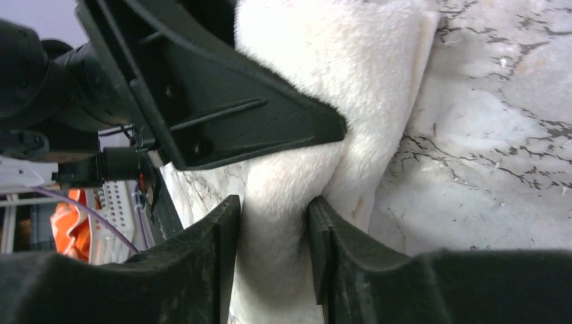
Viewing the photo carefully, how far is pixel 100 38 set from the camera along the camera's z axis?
0.417ft

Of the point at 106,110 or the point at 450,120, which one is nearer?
the point at 450,120

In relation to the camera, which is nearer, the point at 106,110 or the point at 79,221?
the point at 106,110

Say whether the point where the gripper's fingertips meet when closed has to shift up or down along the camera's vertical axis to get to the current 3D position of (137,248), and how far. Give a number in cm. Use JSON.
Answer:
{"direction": "down", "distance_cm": 16.3}

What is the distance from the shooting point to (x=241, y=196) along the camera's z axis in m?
0.26

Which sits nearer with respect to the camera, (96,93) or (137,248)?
(96,93)

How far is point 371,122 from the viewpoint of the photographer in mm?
120

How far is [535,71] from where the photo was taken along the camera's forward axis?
3.84 inches

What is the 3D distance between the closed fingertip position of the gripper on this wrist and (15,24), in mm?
167

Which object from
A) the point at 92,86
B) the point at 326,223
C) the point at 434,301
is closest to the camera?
the point at 434,301

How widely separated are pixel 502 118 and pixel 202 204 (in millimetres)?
294

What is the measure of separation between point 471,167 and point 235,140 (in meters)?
0.10

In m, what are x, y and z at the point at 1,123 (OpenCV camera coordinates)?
(-0.166, -0.024, 0.168)

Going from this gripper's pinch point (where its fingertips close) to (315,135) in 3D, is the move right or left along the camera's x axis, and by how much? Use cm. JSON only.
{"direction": "right", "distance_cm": 1.8}

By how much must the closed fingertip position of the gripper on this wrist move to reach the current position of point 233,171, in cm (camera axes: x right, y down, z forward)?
(-4.3, -1.2, 12.0)

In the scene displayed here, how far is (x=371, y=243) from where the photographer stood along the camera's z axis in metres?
0.08

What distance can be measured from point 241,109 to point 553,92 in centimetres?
11.2

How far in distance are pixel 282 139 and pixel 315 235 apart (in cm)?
4.4

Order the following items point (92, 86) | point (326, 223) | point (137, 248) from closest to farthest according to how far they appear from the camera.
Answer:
1. point (326, 223)
2. point (92, 86)
3. point (137, 248)

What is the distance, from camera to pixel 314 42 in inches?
4.41

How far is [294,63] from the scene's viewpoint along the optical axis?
0.382 ft

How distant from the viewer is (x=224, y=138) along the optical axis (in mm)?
142

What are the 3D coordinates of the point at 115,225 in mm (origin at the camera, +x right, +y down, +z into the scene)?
(-370, 132, 621)

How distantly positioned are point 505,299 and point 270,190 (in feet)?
0.34

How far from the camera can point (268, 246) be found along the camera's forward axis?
13.1cm

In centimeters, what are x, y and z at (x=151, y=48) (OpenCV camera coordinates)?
(-6.0, -5.0, 12.7)

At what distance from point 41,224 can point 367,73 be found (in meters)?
2.80
